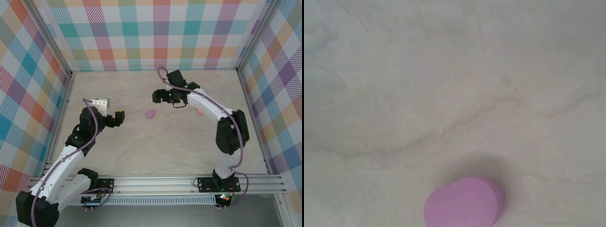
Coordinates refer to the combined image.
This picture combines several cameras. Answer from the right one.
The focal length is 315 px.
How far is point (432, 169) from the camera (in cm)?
26.3
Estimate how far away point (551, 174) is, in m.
0.226
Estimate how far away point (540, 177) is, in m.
0.229
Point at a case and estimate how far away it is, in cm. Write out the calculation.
Position in the image: (462, 208)
Edges: (425, 222), (503, 193)
Size in the image = √((503 − 425)² + (222 − 193)²) = 83 px
Real size ≈ 6.3 cm
Distance = focal length × real size / size in the image = 315 × 6.3 / 83 = 23.9 cm
